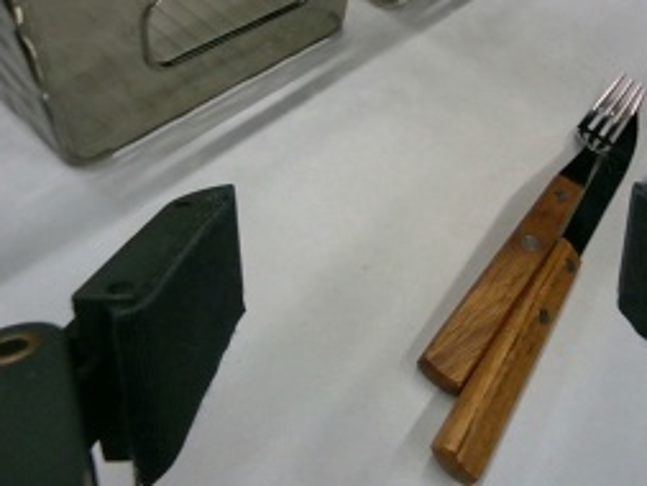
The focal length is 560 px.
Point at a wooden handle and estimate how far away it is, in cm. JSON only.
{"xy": [466, 441], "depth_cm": 15.7}
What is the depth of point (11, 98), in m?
0.20
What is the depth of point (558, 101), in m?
0.29
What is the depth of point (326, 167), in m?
0.23
